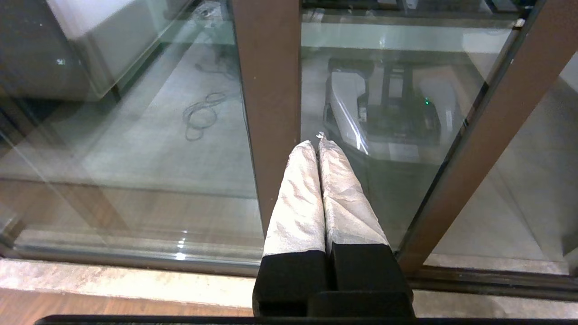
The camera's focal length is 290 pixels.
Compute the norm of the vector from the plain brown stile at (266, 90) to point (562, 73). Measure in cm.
~43.6 cm
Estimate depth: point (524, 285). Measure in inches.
Estimated at 36.7 in.
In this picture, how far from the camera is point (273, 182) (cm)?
Around 54.5 cm.
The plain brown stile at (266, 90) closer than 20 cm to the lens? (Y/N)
N
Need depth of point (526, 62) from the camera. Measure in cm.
I'd say 42.1 cm.
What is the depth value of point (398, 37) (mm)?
It's roughly 404 mm from the lens.
